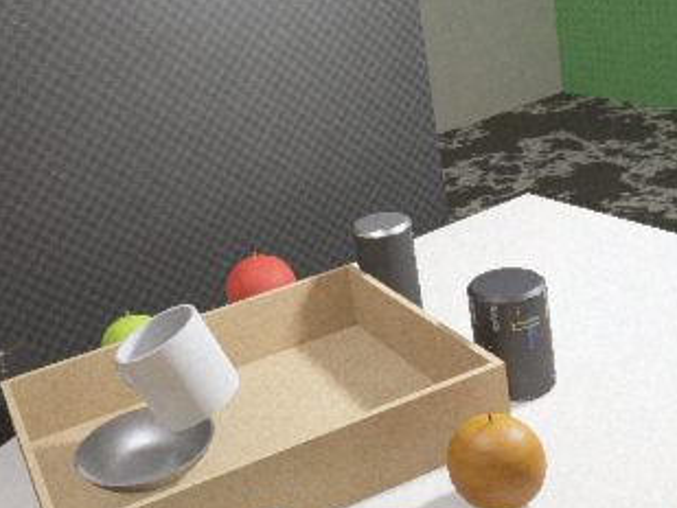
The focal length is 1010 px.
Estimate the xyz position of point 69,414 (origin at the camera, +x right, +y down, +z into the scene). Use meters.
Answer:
(-0.280, 0.167, 1.046)

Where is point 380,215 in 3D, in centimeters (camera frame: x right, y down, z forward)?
(4.6, -4.4, 114.6)

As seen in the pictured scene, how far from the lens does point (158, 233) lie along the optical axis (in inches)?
55.89

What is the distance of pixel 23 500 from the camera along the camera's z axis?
0.95 metres

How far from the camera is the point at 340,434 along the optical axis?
0.84m

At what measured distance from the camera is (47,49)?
1270 millimetres

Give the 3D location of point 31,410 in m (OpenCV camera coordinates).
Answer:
(-0.314, 0.160, 1.027)

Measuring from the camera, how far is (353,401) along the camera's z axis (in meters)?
1.01

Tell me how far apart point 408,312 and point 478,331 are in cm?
9.1

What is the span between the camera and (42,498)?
0.81 metres

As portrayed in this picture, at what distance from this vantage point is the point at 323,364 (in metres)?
1.10

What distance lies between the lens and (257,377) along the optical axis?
3.578 feet

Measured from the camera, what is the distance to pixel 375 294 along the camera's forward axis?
1.09 metres
